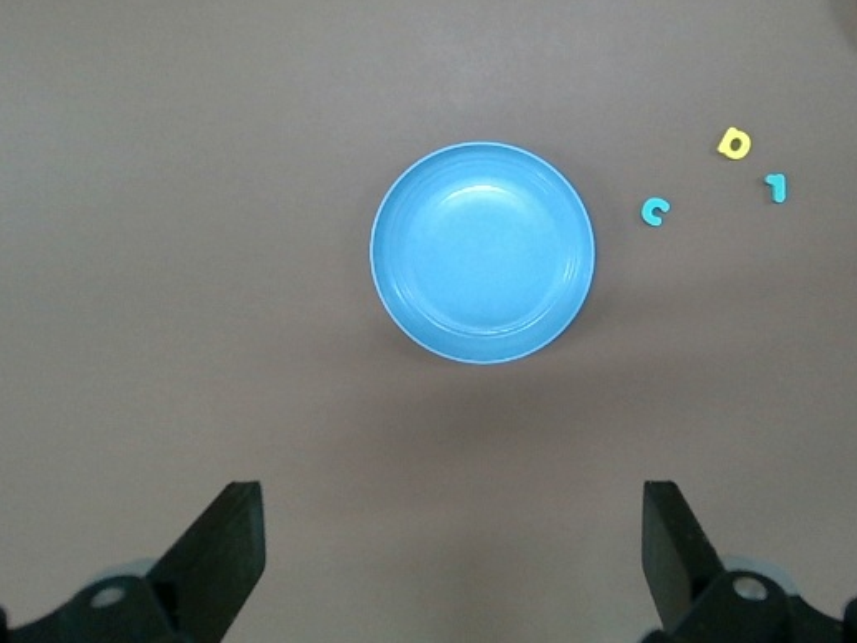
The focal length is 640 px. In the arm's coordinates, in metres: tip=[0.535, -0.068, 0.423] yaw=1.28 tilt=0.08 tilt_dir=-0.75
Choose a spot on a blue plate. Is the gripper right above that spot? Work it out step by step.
Blue plate: pixel (483, 252)
Where the gripper would land: (501, 245)
Error right in the picture: about -0.017 m
Error up in the picture: about -0.006 m
Picture right, in the arm's axes = (cos(yaw), sin(yaw)) = (cos(1.28), sin(1.28)) = (0.287, 0.958)
Picture up, in the arm's axes = (-sin(yaw), cos(yaw)) = (-0.958, 0.287)
Move = error right * picture right + error up * picture up = -0.017 * (0.287, 0.958) + (-0.006) * (-0.958, 0.287) = (0.001, -0.018) m
Target = tip + move = (0.535, -0.068) + (0.001, -0.018) = (0.536, -0.086) m
Length of the move = sqrt(0.001^2 + (-0.018)^2) = 0.018 m
Lined up (within 0.02 m)? 0.018 < 0.02, so yes
